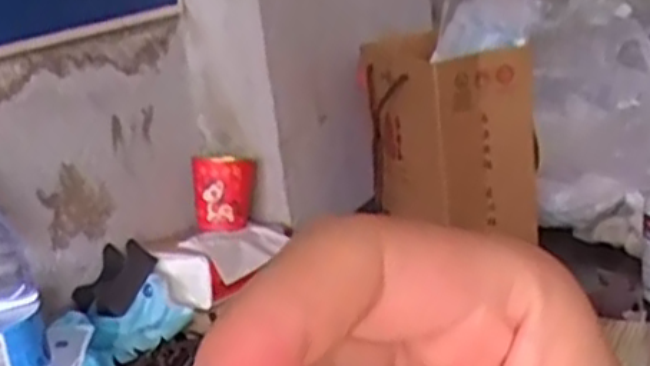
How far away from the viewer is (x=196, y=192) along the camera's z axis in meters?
0.896

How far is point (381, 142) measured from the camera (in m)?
0.861

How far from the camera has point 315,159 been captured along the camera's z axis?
995 mm

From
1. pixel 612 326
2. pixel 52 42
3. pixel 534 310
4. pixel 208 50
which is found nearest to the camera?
pixel 534 310

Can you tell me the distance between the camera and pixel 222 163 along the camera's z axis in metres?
0.878

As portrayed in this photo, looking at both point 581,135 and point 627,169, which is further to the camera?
point 581,135

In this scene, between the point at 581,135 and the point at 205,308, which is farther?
the point at 581,135

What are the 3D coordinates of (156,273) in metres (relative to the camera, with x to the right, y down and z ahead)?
(-0.162, 0.088, 0.826)

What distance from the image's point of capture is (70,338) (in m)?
0.703

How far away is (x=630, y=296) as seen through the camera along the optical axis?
729 mm

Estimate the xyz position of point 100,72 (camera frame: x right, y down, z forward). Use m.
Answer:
(-0.213, -0.105, 0.816)

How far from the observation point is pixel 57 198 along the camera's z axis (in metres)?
0.770

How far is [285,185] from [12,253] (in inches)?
13.67

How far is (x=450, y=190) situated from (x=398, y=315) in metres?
0.679

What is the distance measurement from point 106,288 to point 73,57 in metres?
0.213

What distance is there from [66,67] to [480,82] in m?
0.374

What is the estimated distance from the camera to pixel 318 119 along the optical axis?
969mm

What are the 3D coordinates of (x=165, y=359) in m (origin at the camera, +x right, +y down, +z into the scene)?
(-0.112, 0.125, 0.602)

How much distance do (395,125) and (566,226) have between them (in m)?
0.223

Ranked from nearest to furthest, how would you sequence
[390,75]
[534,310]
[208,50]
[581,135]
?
[534,310], [390,75], [208,50], [581,135]

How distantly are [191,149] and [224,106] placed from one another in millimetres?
60

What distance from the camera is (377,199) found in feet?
2.853
